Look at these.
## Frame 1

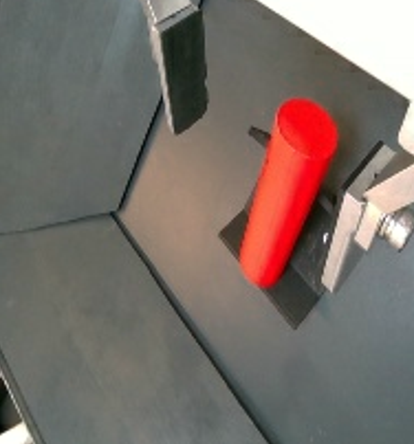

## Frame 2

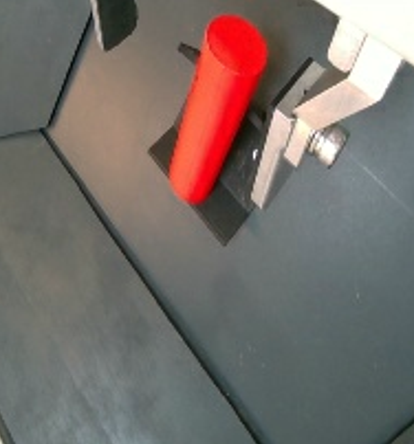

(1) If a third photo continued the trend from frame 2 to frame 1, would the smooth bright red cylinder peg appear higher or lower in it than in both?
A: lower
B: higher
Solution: A: lower
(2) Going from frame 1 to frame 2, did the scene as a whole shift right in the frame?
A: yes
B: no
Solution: B: no
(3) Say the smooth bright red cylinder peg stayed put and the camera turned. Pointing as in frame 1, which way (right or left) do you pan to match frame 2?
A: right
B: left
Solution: A: right
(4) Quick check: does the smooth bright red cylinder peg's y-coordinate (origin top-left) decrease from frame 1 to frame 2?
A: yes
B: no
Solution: A: yes
